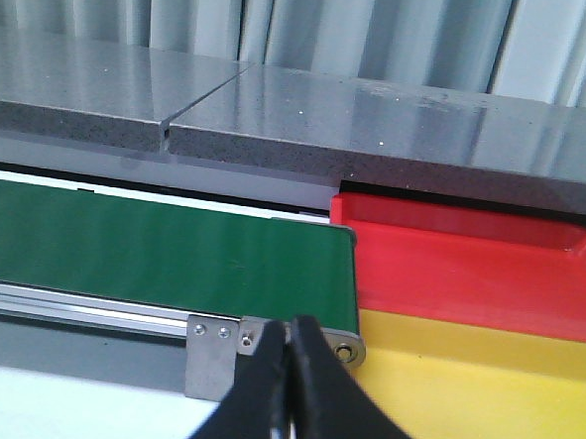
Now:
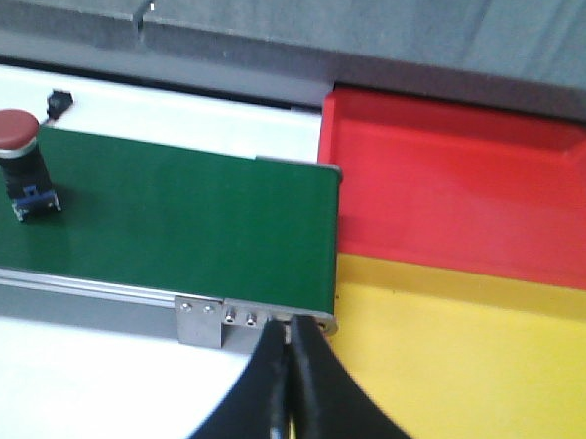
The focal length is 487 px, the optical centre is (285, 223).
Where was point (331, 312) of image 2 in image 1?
[358, 336]
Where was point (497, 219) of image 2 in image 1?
[516, 299]
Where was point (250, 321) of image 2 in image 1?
hidden
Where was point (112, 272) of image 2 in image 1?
[123, 293]
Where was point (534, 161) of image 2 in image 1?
[542, 256]
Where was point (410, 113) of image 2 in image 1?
[414, 211]
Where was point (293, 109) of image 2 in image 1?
[301, 213]
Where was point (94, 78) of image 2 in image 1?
[116, 185]
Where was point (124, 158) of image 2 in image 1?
[143, 213]
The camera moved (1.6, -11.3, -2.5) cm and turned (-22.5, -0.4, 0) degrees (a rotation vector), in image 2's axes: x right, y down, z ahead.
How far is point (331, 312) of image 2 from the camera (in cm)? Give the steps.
In image 1: (358, 336)
Lens distortion: small
Corrected for the turn = (358, 336) rotated by (22.5, 0.4, 0) degrees = (361, 142)
Shift in y = 142 - 312 = -170 px
Pixels from centre = 142 - 223 = -81 px
Depth = (focal length * move down - pixels from centre * move ahead) / shift = (487 * (-11.3) - (-81) * (-2.5)) / (-170) = (-5503.1 - 202.5) / (-170) = -5705.6 / (-170) = 33.6 cm
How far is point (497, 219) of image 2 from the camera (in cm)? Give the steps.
In image 1: (516, 299)
Lens distortion: small
Corrected for the turn = (516, 299) rotated by (22.5, 0.4, 0) degrees = (524, 105)
Shift in y = 105 - 219 = -114 px
Pixels from centre = 105 - 223 = -118 px
Depth = (focal length * move down - pixels from centre * move ahead) / shift = (487 * (-11.3) - (-118) * (-2.5)) / (-114) = (-5503.1 - 295) / (-114) = -5798.1 / (-114) = 50.9 cm
